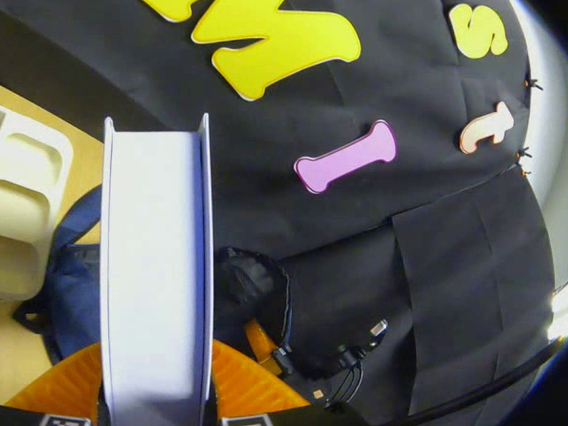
The image puts the surface at (x=56, y=260) at a depth of 36.8 cm.
The image puts the surface at (x=157, y=125) at a depth of 57.8 cm.
The image puts the surface at (x=85, y=123) at a depth of 51.4 cm.
The image puts the surface at (x=27, y=403) at a depth of 5.2 cm.
